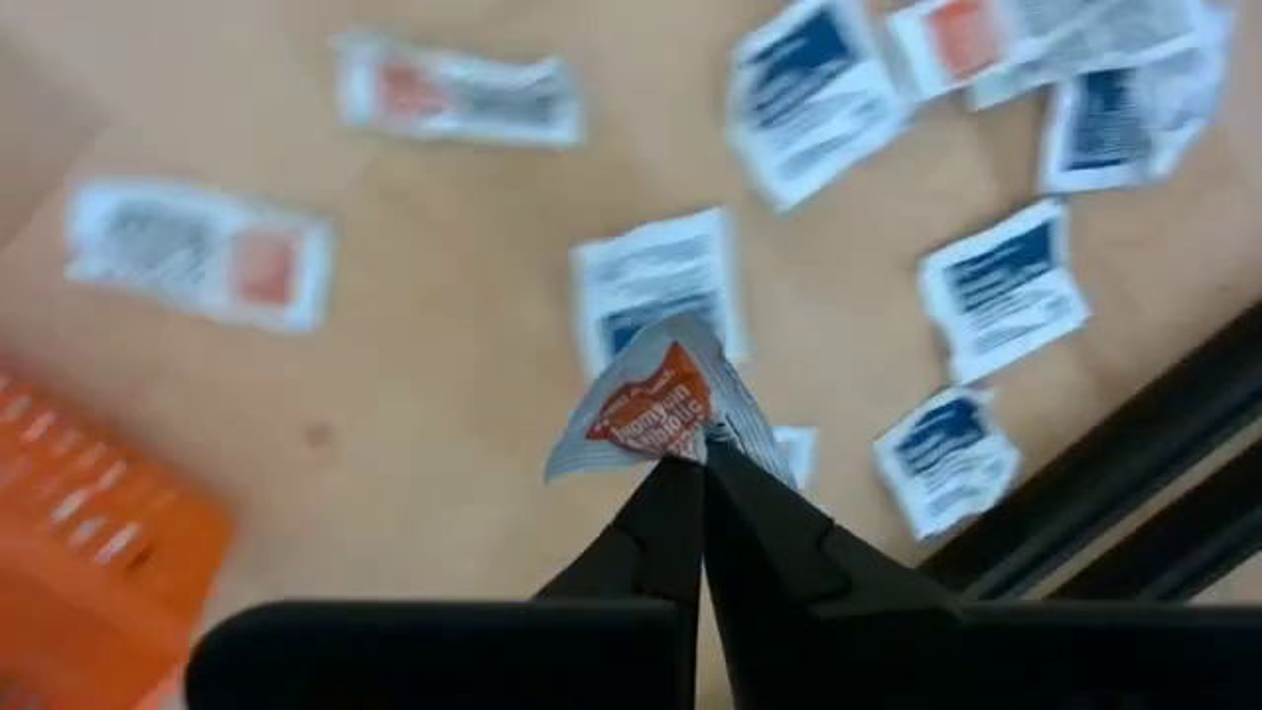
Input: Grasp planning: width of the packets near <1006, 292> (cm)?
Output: I'd estimate 4.7 centimetres.
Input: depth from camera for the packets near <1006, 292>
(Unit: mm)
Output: Somewhere near 208 millimetres.
